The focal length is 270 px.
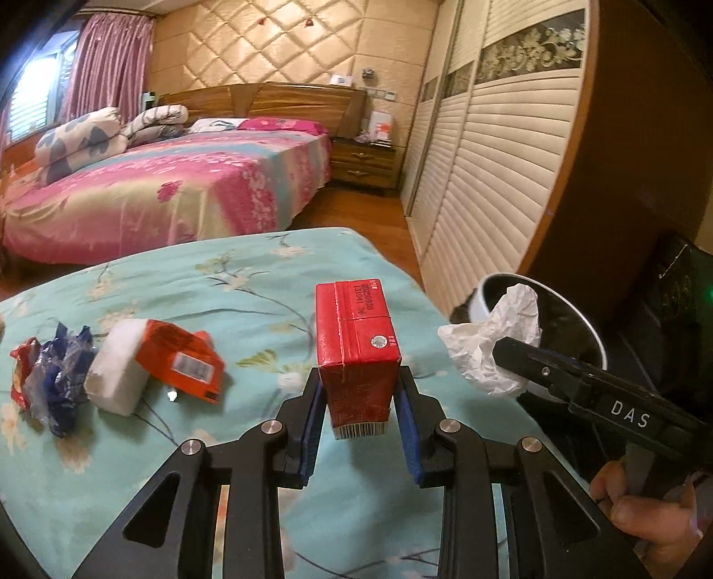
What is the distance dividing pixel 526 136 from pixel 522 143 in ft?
0.08

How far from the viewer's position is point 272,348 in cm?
22.4

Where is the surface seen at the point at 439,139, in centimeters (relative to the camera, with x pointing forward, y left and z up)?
(130.8, -42.2, 90.9)

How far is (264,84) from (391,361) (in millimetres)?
2458

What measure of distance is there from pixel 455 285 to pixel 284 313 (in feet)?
2.53

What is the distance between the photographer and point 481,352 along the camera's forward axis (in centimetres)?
17.3

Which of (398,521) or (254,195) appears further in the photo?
(254,195)

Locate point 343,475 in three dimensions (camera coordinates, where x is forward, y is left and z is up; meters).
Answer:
(0.154, 0.012, -0.106)

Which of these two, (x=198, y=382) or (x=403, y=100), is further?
(x=403, y=100)

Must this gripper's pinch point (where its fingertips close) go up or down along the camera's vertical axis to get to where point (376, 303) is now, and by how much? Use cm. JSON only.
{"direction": "up", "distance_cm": 3.6}

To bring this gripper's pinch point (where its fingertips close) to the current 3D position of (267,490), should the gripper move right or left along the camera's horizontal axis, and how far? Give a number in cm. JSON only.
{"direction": "left", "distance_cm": 2.1}

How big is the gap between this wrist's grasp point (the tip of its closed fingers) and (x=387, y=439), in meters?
0.08

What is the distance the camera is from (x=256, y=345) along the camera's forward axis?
223mm

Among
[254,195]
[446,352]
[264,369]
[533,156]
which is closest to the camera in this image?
[264,369]

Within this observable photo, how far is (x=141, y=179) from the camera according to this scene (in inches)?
20.28

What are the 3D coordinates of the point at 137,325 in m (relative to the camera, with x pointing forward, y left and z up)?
(0.160, 0.165, -0.014)

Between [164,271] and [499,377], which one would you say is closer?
[499,377]

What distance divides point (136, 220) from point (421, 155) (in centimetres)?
160.9

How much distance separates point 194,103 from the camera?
5.284 ft

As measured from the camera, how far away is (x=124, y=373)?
0.435 ft

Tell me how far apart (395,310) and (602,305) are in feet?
1.87

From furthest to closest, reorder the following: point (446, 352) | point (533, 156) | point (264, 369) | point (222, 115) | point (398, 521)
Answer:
point (222, 115) → point (533, 156) → point (446, 352) → point (264, 369) → point (398, 521)

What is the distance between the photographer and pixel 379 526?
0.425 feet

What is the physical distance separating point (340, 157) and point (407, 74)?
914 millimetres

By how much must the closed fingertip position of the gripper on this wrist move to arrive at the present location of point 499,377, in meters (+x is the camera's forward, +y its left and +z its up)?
(0.030, -0.088, -0.010)

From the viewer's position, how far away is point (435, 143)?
1.37 metres

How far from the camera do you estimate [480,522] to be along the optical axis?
0.135 feet
